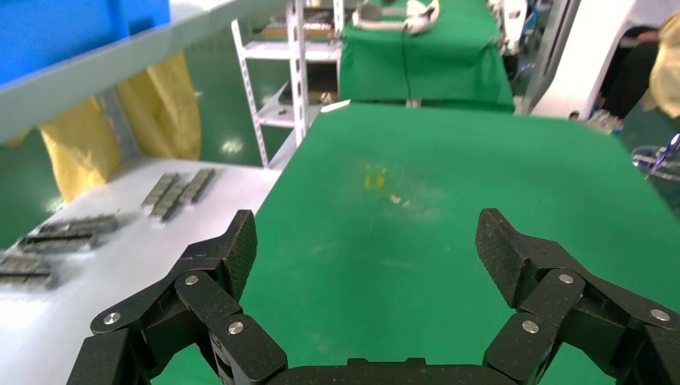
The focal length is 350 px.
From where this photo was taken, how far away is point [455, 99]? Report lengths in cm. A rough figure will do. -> 128 cm
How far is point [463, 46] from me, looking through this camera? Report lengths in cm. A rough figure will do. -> 116 cm
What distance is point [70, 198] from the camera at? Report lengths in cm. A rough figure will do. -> 80 cm
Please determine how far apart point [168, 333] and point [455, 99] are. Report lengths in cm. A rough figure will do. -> 133 cm
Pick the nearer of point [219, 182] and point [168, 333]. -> Point [168, 333]
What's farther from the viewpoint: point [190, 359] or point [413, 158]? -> Point [413, 158]
